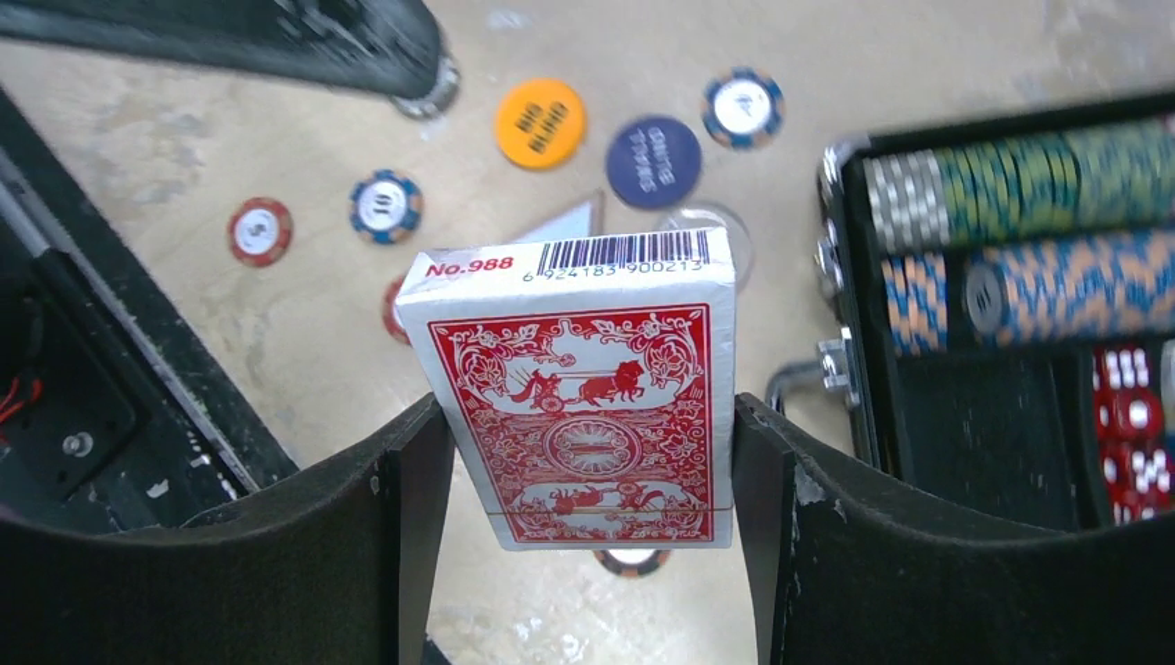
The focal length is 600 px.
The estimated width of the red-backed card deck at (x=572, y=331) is 2.4 inches.
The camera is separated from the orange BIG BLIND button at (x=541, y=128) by 12.3 inches.
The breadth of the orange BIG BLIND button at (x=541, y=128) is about 1.9 inches.
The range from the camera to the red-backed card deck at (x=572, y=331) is 4.5 inches.
